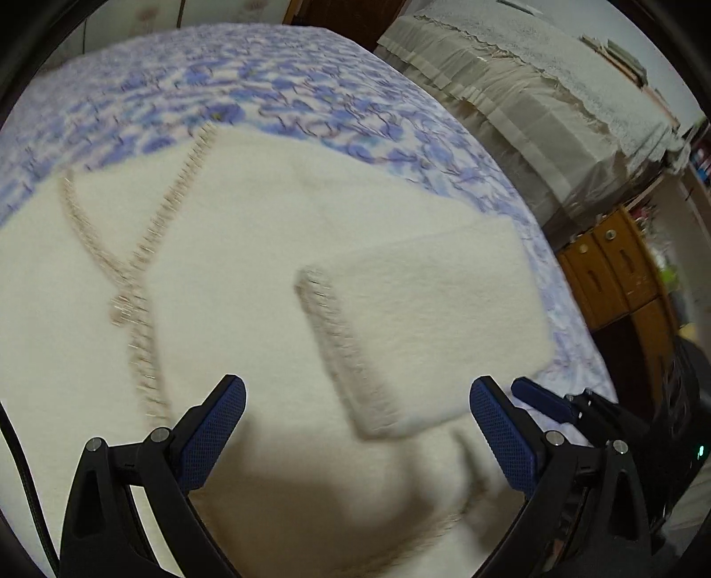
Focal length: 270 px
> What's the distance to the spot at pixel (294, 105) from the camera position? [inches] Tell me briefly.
Seen from the camera, the spot at pixel (294, 105) lies at a depth of 12.8 in.
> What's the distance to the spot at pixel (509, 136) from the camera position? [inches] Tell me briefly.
Seen from the camera, the spot at pixel (509, 136) lies at a depth of 30.1 in.
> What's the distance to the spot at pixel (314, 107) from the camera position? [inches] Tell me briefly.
Seen from the camera, the spot at pixel (314, 107) lies at a depth of 13.6 in.
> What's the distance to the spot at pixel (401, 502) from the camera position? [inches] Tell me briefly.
Seen from the camera, the spot at pixel (401, 502) lies at a depth of 5.7 in.
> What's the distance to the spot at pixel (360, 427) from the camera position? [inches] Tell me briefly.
Seen from the camera, the spot at pixel (360, 427) lies at a depth of 6.6 in.
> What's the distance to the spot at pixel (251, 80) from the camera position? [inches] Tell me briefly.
Seen from the camera, the spot at pixel (251, 80) lies at a depth of 13.2 in.
